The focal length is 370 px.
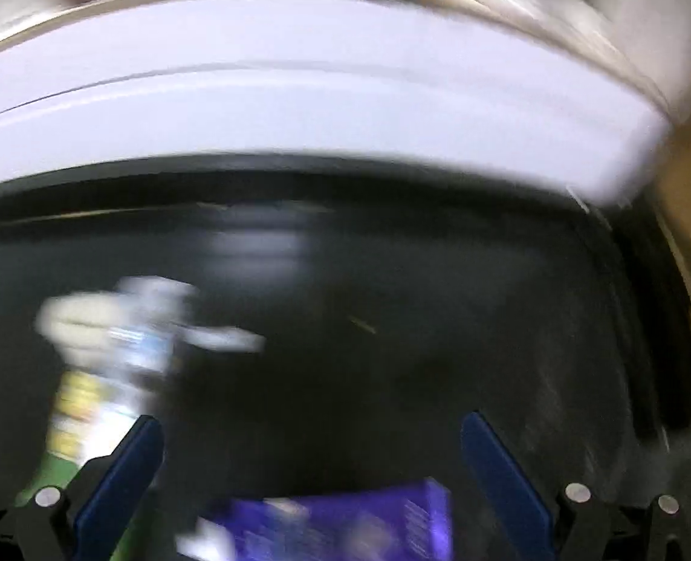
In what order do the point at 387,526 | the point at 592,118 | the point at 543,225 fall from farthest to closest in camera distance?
the point at 543,225
the point at 592,118
the point at 387,526

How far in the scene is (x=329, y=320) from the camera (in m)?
0.263

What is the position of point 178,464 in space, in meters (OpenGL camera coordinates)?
(-0.103, -0.114, -0.196)

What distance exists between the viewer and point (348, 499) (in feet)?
0.661

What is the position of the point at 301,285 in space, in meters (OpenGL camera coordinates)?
(-0.032, -0.003, -0.274)

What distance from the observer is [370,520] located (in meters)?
0.194

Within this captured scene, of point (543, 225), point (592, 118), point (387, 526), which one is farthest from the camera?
point (543, 225)

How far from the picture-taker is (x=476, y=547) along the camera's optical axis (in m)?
0.196

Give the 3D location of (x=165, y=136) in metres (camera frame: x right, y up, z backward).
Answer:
(-0.136, 0.116, -0.252)

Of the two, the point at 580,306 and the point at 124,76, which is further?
the point at 580,306

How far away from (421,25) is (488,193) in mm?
160

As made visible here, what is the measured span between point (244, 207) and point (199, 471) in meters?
0.204

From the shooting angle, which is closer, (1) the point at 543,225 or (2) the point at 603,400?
(2) the point at 603,400

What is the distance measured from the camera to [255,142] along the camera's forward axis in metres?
0.269

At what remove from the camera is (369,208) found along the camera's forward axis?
31.6 centimetres

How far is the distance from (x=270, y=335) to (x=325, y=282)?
5.8cm

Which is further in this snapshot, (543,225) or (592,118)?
(543,225)

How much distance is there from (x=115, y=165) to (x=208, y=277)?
0.128 metres

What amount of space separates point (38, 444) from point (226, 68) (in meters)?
0.294

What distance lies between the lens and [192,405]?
21.7 cm

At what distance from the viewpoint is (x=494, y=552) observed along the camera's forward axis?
195 millimetres

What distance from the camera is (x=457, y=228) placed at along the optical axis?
32.6 cm

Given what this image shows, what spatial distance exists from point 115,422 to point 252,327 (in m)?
0.117
